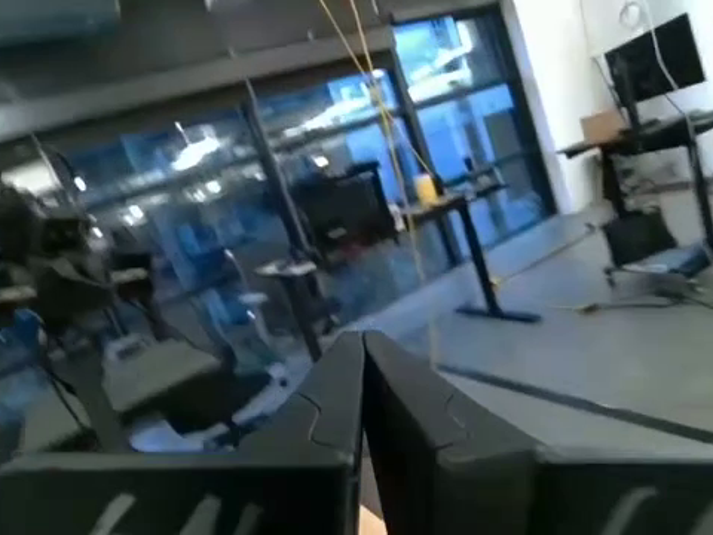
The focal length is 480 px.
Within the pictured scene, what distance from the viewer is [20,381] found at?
10.126 feet

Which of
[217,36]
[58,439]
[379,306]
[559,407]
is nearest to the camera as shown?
[58,439]

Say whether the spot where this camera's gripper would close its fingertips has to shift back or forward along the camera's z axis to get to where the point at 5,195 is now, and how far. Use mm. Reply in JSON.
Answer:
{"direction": "forward", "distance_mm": 391}

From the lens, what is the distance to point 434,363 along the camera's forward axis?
10.249 ft

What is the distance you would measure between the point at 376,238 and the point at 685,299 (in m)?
1.835

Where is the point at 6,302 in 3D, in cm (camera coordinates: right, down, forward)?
(-34.4, 3.4, 44.4)

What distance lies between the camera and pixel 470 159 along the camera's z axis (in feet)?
16.615

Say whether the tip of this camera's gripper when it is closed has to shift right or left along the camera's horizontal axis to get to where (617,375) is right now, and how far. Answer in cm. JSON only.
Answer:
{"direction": "right", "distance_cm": 123.1}

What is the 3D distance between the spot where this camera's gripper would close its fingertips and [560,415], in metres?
2.380

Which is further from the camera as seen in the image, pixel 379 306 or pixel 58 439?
pixel 379 306

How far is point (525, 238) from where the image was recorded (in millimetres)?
5275

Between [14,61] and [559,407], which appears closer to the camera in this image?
[559,407]

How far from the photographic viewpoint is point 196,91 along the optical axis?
3600 mm

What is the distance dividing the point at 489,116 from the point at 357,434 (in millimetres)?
5523

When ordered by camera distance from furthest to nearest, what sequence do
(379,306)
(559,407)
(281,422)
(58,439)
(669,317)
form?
(379,306), (669,317), (559,407), (58,439), (281,422)

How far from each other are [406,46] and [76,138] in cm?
305.5

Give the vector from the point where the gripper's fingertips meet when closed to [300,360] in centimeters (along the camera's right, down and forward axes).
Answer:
(-42.6, 68.1, 349.7)

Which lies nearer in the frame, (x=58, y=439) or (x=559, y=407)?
(x=58, y=439)

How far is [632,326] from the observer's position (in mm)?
2784

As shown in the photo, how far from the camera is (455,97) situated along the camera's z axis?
16.203 ft

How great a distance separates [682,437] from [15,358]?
3725mm

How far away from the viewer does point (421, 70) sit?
4730 mm

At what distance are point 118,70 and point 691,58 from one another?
3.545 metres

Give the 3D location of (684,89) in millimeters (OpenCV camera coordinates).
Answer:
(1875, -1021, 2891)

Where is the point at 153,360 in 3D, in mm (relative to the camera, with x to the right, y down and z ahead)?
(-595, 273, 1367)

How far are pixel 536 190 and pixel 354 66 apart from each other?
2.561 metres

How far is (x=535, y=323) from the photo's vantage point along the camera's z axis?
126.77 inches
